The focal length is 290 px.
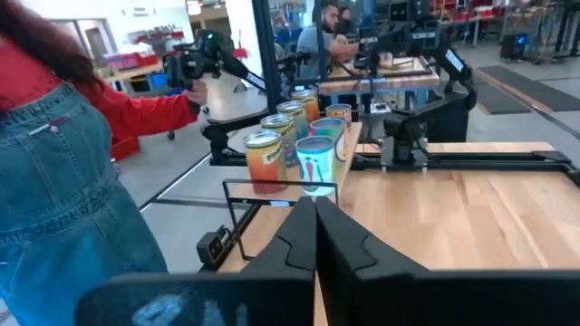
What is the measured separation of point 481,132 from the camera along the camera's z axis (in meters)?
2.785

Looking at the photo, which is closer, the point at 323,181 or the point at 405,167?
the point at 323,181

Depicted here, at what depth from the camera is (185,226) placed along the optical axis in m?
2.250

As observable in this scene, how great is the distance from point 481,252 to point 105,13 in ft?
16.304

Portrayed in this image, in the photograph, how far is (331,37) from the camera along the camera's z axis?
2044mm

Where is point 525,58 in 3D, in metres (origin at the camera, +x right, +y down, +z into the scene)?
(3.823, -1.671, 4.670)

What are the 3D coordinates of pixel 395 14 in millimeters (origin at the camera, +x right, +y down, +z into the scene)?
(244, -335, 662)

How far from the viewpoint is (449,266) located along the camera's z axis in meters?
0.502

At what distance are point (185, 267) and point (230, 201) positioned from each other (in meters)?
1.518

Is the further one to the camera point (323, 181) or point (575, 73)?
point (575, 73)

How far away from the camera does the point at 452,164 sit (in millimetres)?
796

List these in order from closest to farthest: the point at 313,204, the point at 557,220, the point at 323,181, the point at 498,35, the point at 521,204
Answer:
1. the point at 313,204
2. the point at 323,181
3. the point at 557,220
4. the point at 521,204
5. the point at 498,35

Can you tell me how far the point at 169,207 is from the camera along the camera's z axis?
2.553 metres

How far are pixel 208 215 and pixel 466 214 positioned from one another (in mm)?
2036

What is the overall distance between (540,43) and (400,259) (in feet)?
20.450

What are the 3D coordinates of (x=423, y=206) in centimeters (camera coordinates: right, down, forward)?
(30.8, 10.3, 66.5)

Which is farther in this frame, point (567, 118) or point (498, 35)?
point (498, 35)

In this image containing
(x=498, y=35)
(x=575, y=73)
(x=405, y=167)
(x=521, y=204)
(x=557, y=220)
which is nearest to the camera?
(x=557, y=220)

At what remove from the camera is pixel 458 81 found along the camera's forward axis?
2.775 ft

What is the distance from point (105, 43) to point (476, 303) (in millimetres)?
5030

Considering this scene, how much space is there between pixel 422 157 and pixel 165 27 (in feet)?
15.148

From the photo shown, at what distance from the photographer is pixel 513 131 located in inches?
106.60

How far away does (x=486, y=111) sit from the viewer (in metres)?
3.196
